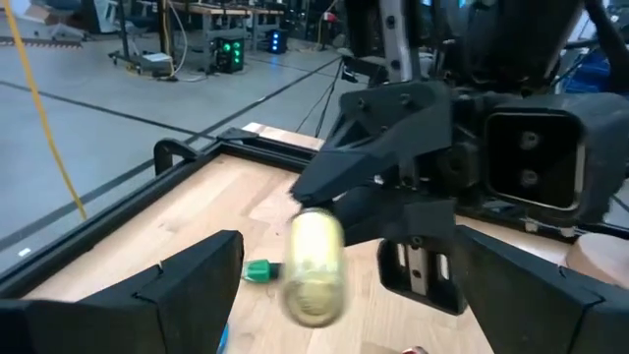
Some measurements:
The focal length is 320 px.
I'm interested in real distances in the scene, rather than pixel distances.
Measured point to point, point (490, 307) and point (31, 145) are 2843 mm apart.
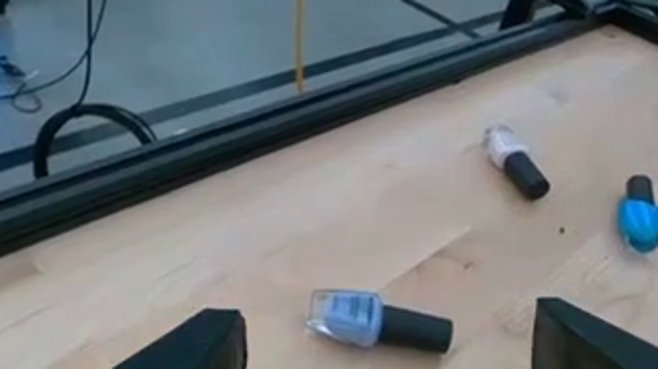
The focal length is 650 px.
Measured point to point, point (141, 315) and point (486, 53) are 361 mm apart.
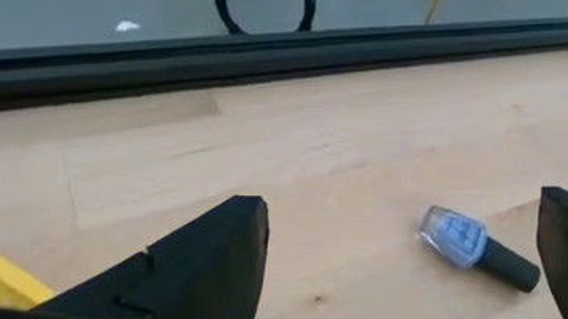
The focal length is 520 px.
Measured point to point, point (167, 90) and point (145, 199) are 63 mm apart.
